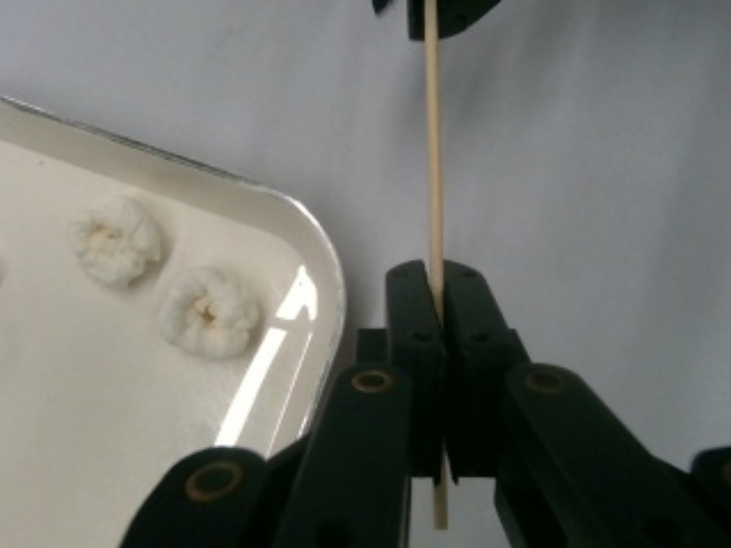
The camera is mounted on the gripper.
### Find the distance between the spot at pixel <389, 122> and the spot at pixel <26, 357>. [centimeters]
Roughly 12.0 cm.

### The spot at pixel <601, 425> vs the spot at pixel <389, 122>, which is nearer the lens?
The spot at pixel <601, 425>.

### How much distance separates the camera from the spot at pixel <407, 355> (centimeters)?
Roughly 7.7 cm.

